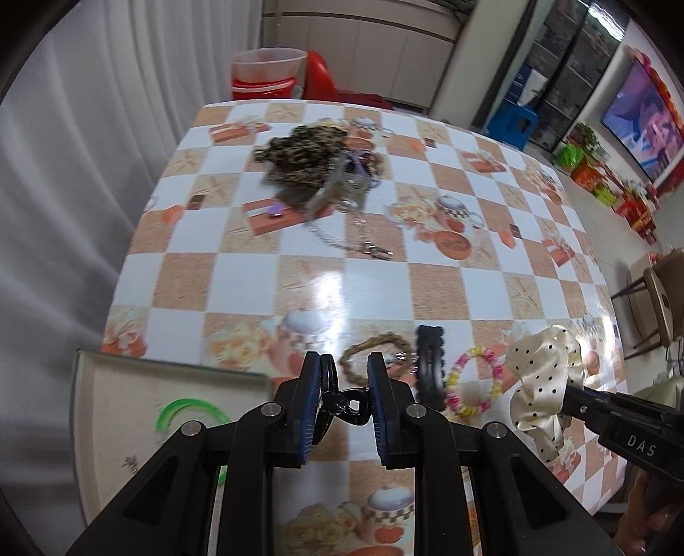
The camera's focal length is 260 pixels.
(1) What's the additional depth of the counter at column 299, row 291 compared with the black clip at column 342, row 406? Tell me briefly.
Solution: Roughly 5.2 inches.
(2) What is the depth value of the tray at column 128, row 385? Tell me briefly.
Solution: Approximately 6.9 inches.
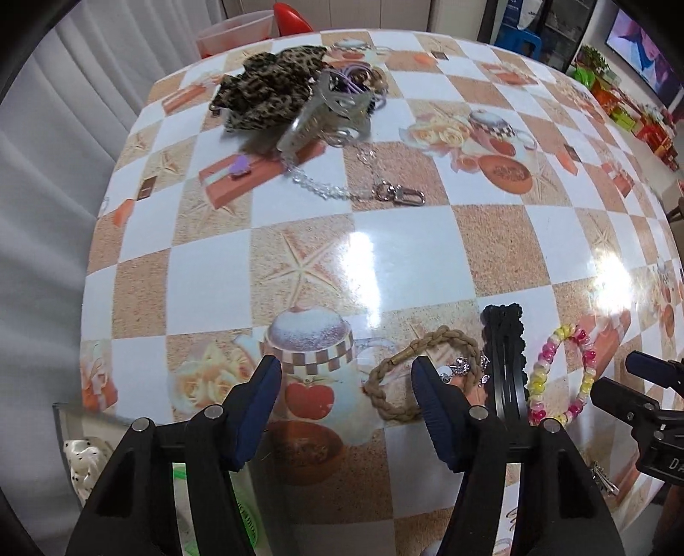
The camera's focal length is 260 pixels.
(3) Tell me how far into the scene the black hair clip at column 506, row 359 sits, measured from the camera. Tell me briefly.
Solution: Somewhere near 5.0 inches.
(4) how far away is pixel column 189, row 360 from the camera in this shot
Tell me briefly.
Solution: Pixel column 189, row 360 sits about 5.6 inches away.
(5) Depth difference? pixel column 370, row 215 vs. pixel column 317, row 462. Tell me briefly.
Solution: Pixel column 370, row 215 is 1.4 inches farther back.
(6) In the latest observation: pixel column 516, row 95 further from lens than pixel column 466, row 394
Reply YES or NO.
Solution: YES
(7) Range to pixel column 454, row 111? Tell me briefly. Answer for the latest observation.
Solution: Somewhere near 7.4 inches.
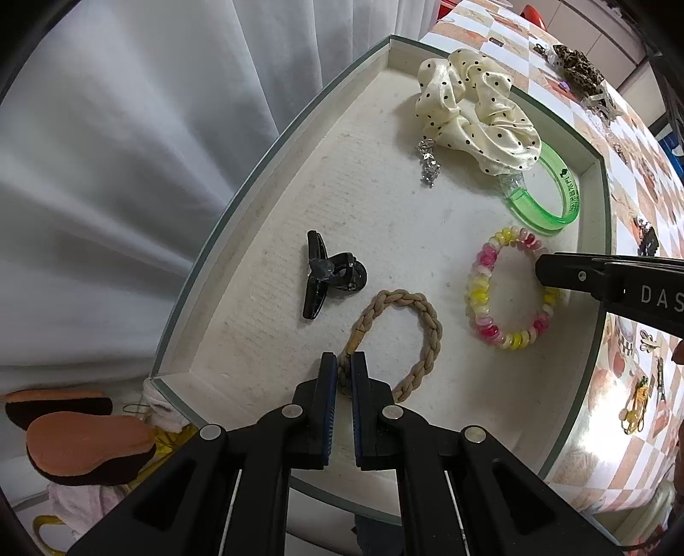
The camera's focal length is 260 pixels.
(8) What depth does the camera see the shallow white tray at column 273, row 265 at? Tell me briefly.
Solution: 5.6 inches, roughly.
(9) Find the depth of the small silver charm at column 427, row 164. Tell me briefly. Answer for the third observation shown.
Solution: About 5.7 inches.
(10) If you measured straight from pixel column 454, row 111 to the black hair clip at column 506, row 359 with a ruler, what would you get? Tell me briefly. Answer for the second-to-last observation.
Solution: About 8.5 inches, straight-line.
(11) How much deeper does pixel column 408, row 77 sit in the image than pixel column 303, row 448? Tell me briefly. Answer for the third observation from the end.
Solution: It's 47.0 inches farther away.
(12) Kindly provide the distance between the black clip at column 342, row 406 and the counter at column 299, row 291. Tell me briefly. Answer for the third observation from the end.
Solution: 5.9 inches
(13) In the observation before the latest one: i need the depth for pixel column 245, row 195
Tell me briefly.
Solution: It's 6.7 inches away.
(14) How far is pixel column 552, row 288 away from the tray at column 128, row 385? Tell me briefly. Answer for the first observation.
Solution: Around 21.0 inches.
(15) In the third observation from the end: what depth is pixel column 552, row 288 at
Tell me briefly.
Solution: The depth is 11.8 inches.
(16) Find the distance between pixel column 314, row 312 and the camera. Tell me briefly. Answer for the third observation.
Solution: Close to 5.1 inches.
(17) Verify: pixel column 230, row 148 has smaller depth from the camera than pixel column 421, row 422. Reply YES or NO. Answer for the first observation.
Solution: NO
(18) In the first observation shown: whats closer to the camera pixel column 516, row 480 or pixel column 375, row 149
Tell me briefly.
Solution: That's pixel column 516, row 480.
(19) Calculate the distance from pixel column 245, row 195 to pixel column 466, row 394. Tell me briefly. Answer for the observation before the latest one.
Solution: They're about 7.5 inches apart.
